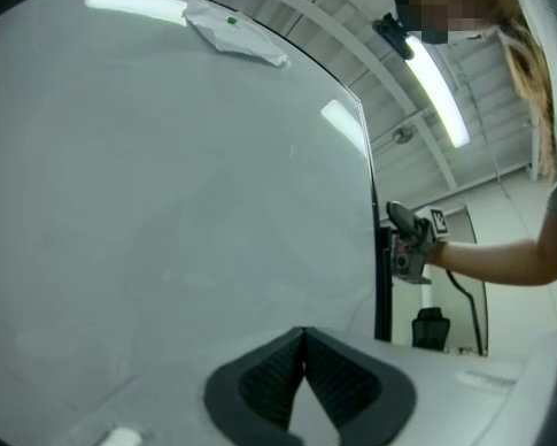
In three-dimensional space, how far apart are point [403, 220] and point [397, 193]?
255 centimetres
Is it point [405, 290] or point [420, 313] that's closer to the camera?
Point [420, 313]
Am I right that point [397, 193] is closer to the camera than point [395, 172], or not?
No
